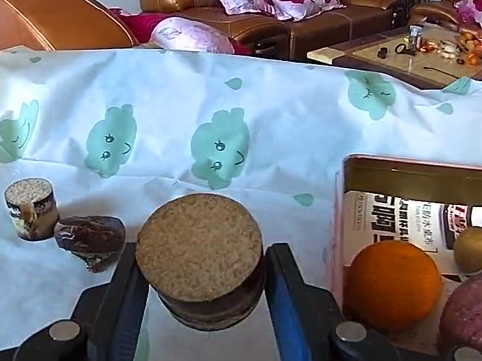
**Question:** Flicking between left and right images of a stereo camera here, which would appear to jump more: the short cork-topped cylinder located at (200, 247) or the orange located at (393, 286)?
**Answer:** The short cork-topped cylinder.

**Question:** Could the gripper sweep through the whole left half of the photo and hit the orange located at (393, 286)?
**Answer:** No.

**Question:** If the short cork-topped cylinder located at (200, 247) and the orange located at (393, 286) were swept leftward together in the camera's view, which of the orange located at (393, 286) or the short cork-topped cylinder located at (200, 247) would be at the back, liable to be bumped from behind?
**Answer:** The orange.

